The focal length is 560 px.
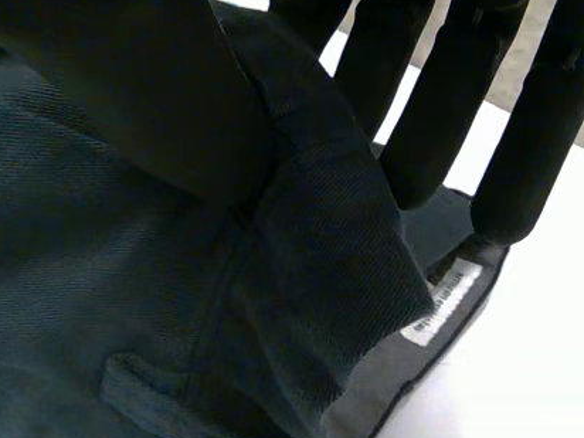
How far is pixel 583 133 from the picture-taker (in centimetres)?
64.3

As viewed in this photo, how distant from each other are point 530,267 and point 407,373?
0.162 m

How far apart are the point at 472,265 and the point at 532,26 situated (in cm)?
40.3

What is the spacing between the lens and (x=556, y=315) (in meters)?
0.351

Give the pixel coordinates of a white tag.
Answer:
(440, 305)

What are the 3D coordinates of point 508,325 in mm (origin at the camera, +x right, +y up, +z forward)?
(132, -65, 332)

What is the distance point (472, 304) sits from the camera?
1.106 ft

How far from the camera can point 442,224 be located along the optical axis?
406 mm

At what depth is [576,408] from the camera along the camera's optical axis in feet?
0.948

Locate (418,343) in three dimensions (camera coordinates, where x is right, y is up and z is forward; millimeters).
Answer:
(70, -68, 301)

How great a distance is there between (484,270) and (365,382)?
5.51 inches

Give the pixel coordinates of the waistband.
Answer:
(306, 175)

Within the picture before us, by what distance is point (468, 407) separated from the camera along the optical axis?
27.3 cm

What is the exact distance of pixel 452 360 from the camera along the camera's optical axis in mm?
296

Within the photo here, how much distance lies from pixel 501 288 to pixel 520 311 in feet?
0.067

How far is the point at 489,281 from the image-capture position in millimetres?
357
